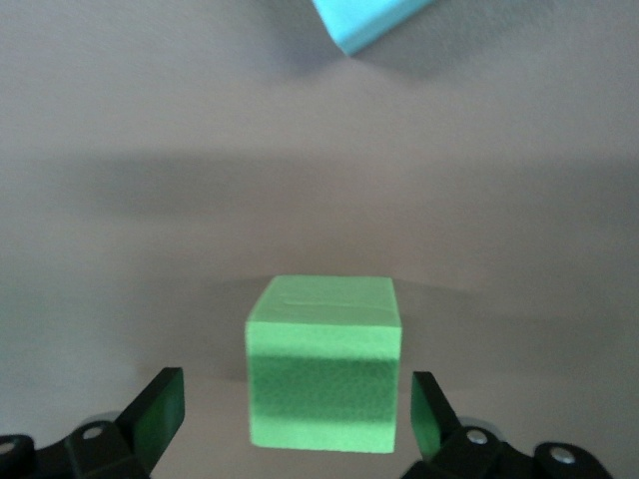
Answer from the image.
Which way is the light blue block at 355,22, left or right of the gripper jaws? Answer: Right, as far as I can tell.
whats the distance to the green block at 324,333 from the gripper fingers
Use m. No need to be exact. Answer: Around 0.05 metres to the green block at 324,333.
Using the camera on the wrist, should the hand be nudged up or down to point right at the light blue block at 355,22? Answer: Up, in its own frame.
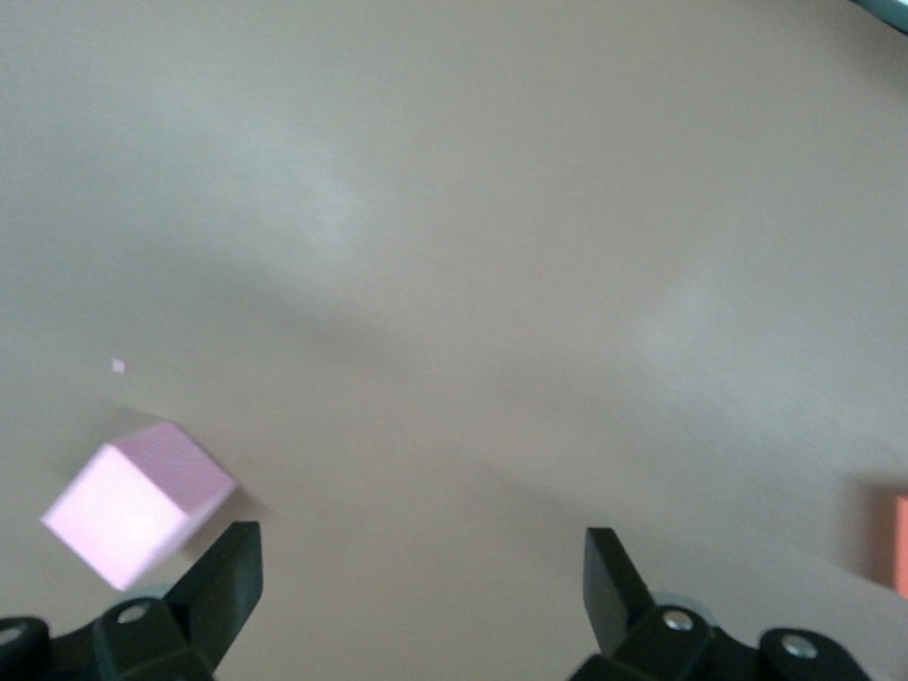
Which way is the pale pink cube at 149,488, left or right of the gripper jaws? Answer: Left, as far as I can tell.
